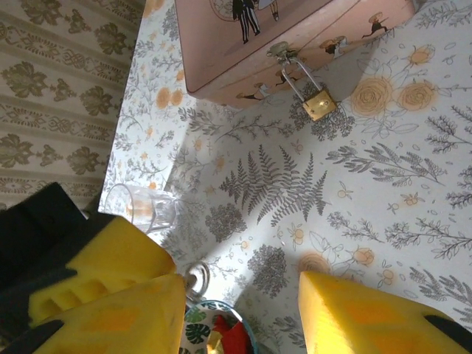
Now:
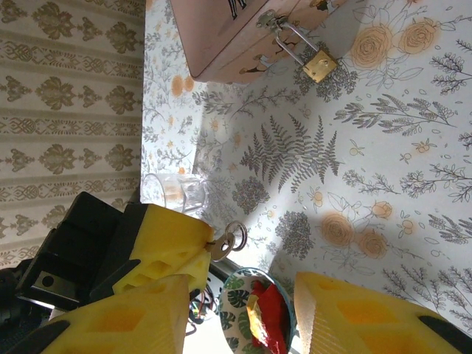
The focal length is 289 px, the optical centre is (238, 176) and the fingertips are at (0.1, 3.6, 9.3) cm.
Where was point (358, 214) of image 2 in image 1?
[338, 258]
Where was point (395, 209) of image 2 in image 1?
[377, 257]
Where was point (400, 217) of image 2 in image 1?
[382, 266]
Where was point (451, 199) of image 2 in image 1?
[434, 255]
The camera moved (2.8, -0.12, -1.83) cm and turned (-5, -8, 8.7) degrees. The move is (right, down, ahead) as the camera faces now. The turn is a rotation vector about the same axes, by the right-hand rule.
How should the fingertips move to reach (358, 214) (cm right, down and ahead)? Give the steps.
In image 1: (338, 258)
Lens distortion: small
With the camera's turn undone = (338, 258) rotated by (5, 8, -8.7) degrees = (393, 216)
Parallax in x = 393 − 358 = 35 px
Pixels from centre = 393 − 238 = 155 px
Depth = (focal length × move right − pixels from centre × move ahead) ÷ parallax = (289 × 2.8 − 155 × (-1.83)) ÷ 35 = (809.2 − (-283.65)) ÷ 35 = 1092.85 ÷ 35 = 31.2 cm
Right of the camera = (x − centre x) × depth ÷ focal length = (358 − 238) × 31.2 ÷ 289 = 13.0 cm
Down from the camera = (y − centre y) × depth ÷ focal length = (214 − 176) × 31.2 ÷ 289 = 4.1 cm
Offset = (right, down, depth) − fingertips = (13.0, 4.1, 31.2) − (0.1, 3.6, 9.3) = (12.9, 0.5, 21.9) cm
Between the fingers? no
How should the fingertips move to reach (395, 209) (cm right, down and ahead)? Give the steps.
In image 1: (377, 257)
Lens distortion: small
With the camera's turn undone = (377, 257) rotated by (5, 8, -8.7) degrees = (437, 210)
Parallax in x = 437 − 395 = 42 px
Pixels from centre = 437 − 238 = 199 px
Depth = (focal length × move right − pixels from centre × move ahead) ÷ parallax = (289 × 2.8 − 199 × (-1.83)) ÷ 42 = (809.2 − (-364.17)) ÷ 42 = 1173.37 ÷ 42 = 27.9 cm
Right of the camera ≈ 15.4 cm
Down from the camera ≈ 3.2 cm
Offset = (right, down, depth) − fingertips = (15.4, 3.2, 27.9) − (0.1, 3.6, 9.3) = (15.3, -0.4, 18.6) cm
Between the fingers? no
